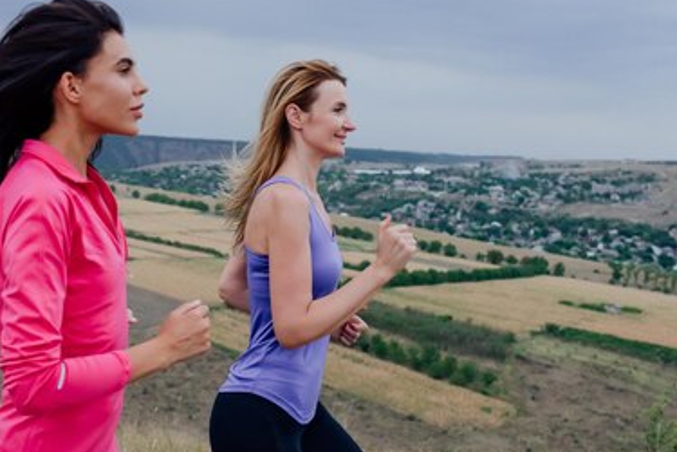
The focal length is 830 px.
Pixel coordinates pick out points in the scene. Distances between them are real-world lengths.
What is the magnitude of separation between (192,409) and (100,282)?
24.9 metres

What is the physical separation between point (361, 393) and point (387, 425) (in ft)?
10.2

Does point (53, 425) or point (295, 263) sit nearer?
point (53, 425)

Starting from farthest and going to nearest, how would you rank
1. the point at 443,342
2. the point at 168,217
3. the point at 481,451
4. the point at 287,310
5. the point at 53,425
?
1. the point at 168,217
2. the point at 443,342
3. the point at 481,451
4. the point at 287,310
5. the point at 53,425

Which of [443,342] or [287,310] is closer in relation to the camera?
[287,310]

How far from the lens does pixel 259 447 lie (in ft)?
8.63

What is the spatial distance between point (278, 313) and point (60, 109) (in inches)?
36.3

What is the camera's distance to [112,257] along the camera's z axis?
6.73ft

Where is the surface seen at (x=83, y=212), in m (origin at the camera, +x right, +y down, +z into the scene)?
(-0.62, -0.03, 2.00)

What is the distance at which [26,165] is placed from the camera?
6.55 ft

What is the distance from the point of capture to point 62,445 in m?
2.01

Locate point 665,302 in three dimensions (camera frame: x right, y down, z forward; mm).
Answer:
(20755, 4899, 54032)

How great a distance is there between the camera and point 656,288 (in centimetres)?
6357

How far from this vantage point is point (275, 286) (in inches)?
103

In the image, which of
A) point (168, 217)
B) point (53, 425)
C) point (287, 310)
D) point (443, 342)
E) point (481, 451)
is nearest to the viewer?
point (53, 425)

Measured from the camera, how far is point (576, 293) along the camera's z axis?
2136 inches

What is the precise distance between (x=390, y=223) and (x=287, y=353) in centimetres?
55

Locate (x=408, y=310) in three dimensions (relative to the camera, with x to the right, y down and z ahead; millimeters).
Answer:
(3895, 4682, 46417)

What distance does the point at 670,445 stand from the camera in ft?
71.7

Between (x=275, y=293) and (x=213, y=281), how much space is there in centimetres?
4290

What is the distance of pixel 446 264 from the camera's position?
61161mm

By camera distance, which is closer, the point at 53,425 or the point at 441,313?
the point at 53,425

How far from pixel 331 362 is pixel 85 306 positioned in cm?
3218
